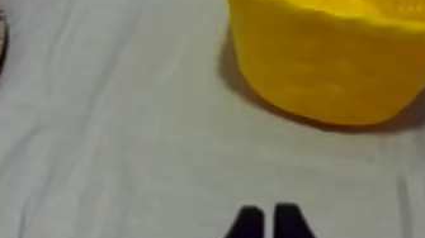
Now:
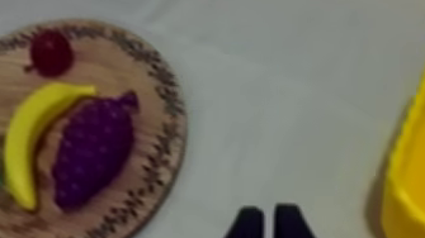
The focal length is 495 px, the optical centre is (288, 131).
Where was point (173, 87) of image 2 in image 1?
out of view
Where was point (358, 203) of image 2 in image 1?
[209, 64]
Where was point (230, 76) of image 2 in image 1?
out of view
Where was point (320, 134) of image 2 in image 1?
[154, 15]
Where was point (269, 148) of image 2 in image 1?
[99, 34]
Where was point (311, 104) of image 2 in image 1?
out of view
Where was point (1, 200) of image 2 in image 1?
out of view
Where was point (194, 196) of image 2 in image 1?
[19, 91]
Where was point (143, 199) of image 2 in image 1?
out of view
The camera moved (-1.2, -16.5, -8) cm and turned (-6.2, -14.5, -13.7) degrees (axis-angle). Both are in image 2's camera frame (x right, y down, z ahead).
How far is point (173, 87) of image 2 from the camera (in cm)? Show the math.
Same point in image 1: out of view, so can't triangulate
Depth: about 49.5 cm
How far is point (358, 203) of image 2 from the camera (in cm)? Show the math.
Same point in image 1: (209, 64)
Lens distortion: small
Without the rotation = (209, 64) rotated by (6.2, 14.5, 13.7) degrees = (359, 7)
Parallax in y = 7 - 203 = -196 px
Pixels from centre = 7 - 131 = -124 px
Depth = (focal length * move down - pixels from centre * move ahead) / parallax = (495 * (-16.5) - (-124) * (-8)) / (-196) = (-8167.5 - 992) / (-196) = -9159.5 / (-196) = 46.7 cm
